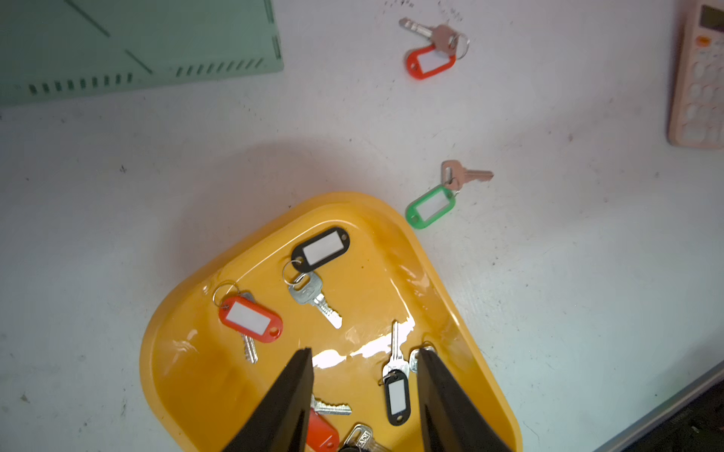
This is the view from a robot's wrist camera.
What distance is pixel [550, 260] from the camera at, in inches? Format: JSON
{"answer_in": 10.1}
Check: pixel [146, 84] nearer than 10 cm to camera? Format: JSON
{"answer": false}
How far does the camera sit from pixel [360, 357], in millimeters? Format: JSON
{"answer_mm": 216}
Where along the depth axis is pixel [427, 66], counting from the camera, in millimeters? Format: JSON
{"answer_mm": 217}
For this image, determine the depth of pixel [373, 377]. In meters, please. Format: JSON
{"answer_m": 0.219}
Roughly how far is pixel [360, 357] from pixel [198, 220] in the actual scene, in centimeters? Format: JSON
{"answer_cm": 16.4}
